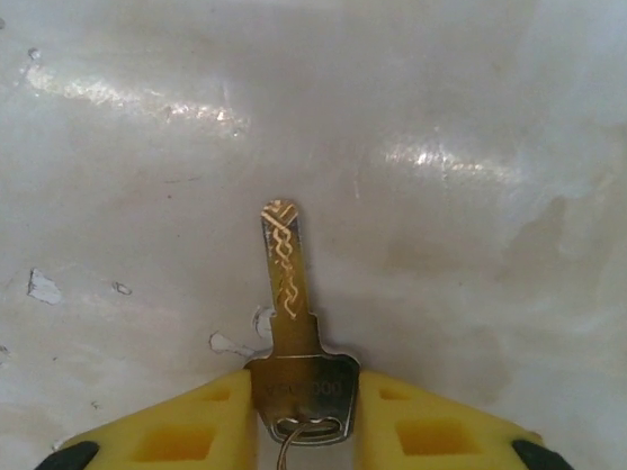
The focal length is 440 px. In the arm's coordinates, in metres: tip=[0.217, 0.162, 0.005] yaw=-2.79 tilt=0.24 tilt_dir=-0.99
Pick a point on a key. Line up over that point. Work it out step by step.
Key: at (303, 383)
Going straight down, the gripper lands at: (302, 395)
Error right in the picture ≈ -0.001 m
Error up in the picture ≈ 0.004 m
Picture right, in the arm's axes = (cos(yaw), sin(yaw)) = (cos(-2.79), sin(-2.79)) = (-0.939, -0.344)
Picture up, in the arm's axes = (-sin(yaw), cos(yaw)) = (0.344, -0.939)
Move = error right × picture right + error up × picture up = -0.001 × (-0.939, -0.344) + 0.004 × (0.344, -0.939) = (0.002, -0.003) m
Goal = tip + move = (0.217, 0.162) + (0.002, -0.003) = (0.219, 0.159) m
Distance to move = √(0.002² + (-0.003)²) = 0.004 m
Lined up already (within 0.02 m)? 0.004 < 0.02, so yes
